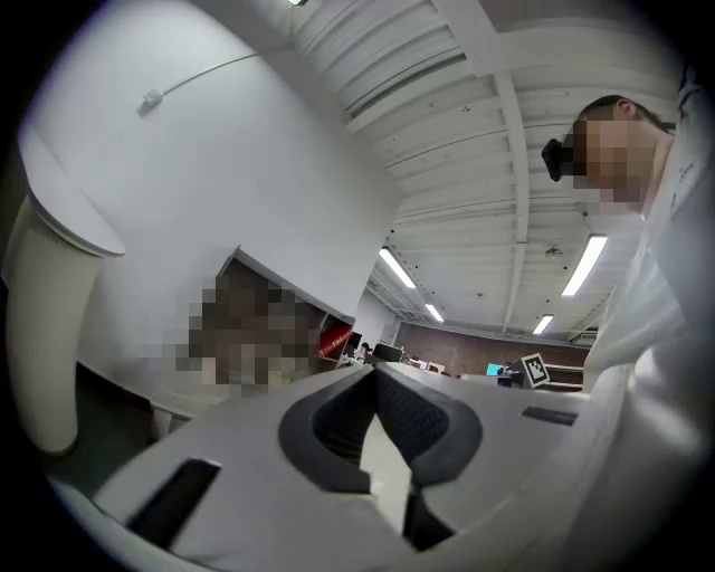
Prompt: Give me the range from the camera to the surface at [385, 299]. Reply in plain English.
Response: The depth of the surface at [385, 299] is 505.9cm.

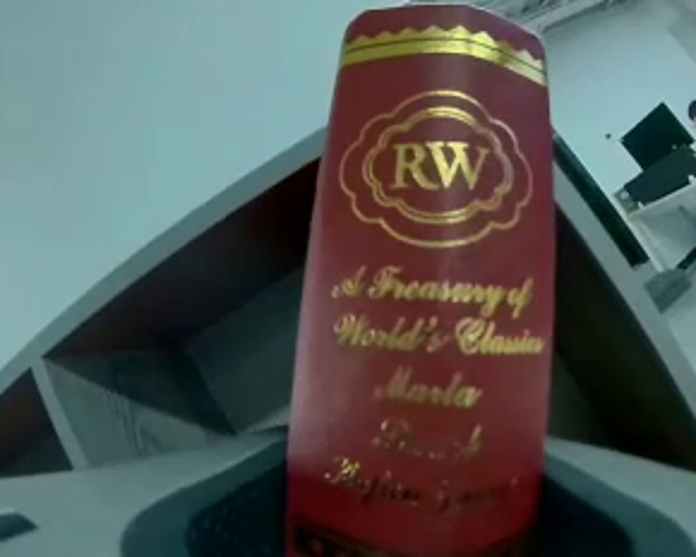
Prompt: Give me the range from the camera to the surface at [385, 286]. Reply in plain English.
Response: The depth of the surface at [385, 286] is 7.5cm.

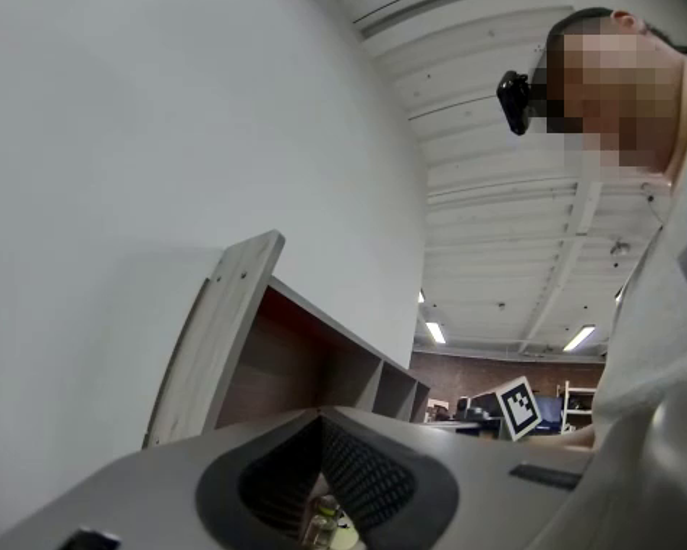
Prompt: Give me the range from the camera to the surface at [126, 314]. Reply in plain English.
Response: The depth of the surface at [126, 314] is 17.6cm.

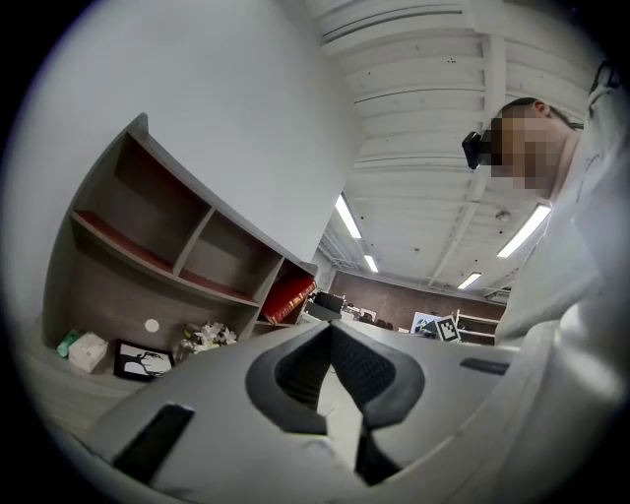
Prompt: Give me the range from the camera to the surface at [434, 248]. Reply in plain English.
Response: The depth of the surface at [434, 248] is 273.0cm.

